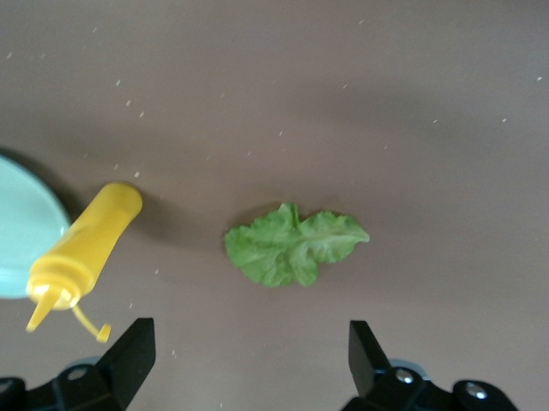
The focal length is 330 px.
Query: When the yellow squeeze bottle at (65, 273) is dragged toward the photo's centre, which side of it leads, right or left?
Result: right
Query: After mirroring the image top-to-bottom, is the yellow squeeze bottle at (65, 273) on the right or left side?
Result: left
